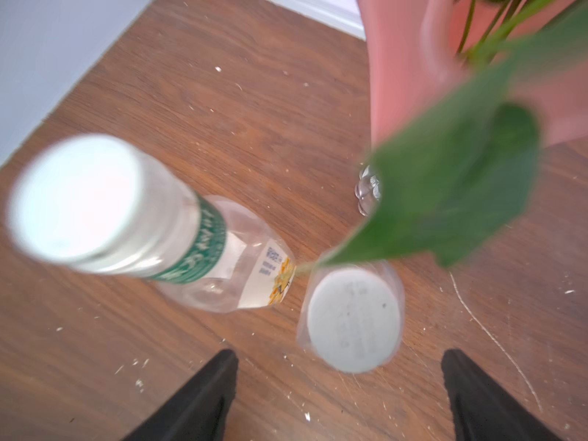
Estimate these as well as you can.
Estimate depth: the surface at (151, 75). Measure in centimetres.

38.5

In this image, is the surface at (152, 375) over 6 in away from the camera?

Yep

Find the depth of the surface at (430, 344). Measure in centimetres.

23.8

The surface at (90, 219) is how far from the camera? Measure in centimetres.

7.9

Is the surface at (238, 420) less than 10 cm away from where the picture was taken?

Nope

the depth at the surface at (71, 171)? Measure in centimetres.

8.3

